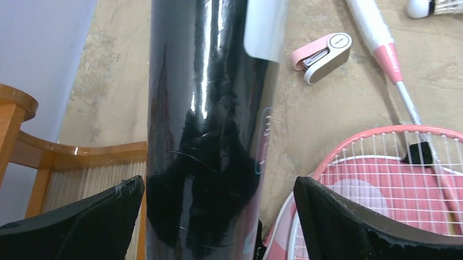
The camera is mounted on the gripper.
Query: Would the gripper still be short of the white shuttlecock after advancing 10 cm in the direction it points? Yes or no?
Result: yes
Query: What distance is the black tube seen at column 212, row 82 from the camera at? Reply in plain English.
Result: The distance from the camera to the black tube is 10.0 cm.
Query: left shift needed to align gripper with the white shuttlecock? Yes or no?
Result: no
